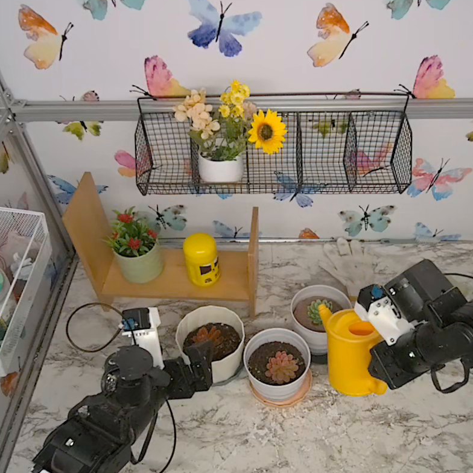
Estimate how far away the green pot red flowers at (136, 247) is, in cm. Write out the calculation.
True span: about 18.3 cm
Edge pixels: (119, 210), (152, 284)
Apparent span = sqrt((152 - 119)^2 + (284 - 210)^2) = 81 px
Focal length: about 450 px
Depth = focal length * true span / apparent span = 450 * 18.3 / 81 = 101.7 cm
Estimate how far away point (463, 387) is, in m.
0.550
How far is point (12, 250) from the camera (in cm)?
80.2
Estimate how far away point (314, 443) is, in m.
0.892
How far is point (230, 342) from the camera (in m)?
0.944
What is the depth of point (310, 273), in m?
1.175
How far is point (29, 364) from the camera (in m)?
1.052
